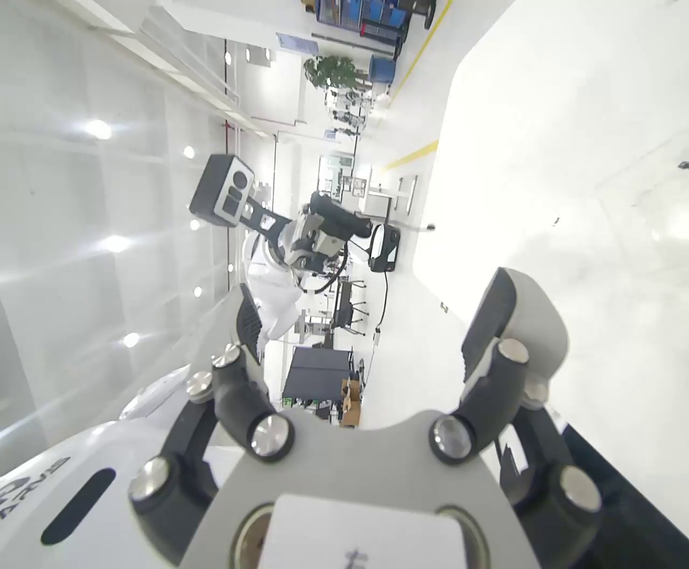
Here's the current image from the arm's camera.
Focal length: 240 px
Q: At what distance from the camera does the surface at (x=443, y=358) appear? A rough figure will do.
A: 6 ft
Q: Tell which is farther away: the surface at (x=501, y=126) or the surface at (x=257, y=34).
A: the surface at (x=257, y=34)
Q: Can you tell if the surface at (x=188, y=131) is closer to the camera than the surface at (x=267, y=39)?
A: no
Q: Tell me if the surface at (x=148, y=323) is nearer to the camera than 6 ft.
A: no
Q: what depth is the surface at (x=386, y=87) at
A rough figure will do.
A: 16 ft
Q: dist the surface at (x=148, y=323) to the surface at (x=443, y=358)? A rough figure will do.
A: 18 ft
